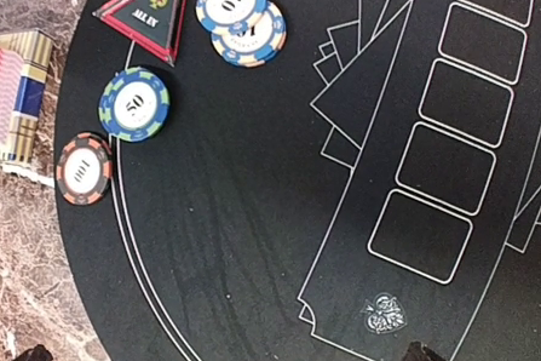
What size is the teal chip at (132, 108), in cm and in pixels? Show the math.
Actual size ≈ 4.1 cm
Edges: (113, 135), (156, 77)
Size in pixels = √((156 − 113)² + (135 − 77)²) = 72 px
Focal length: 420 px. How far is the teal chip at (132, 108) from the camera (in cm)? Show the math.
Distance = focal length × actual size ÷ size in pixels = 420 × 4.1 ÷ 72 = 23.9 cm
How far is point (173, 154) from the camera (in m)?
0.225
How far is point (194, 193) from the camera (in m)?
0.219
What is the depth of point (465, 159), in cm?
17.9
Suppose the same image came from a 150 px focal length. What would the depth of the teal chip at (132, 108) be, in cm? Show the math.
Distance = focal length × actual size ÷ size in pixels = 150 × 4.1 ÷ 72 = 8.5 cm
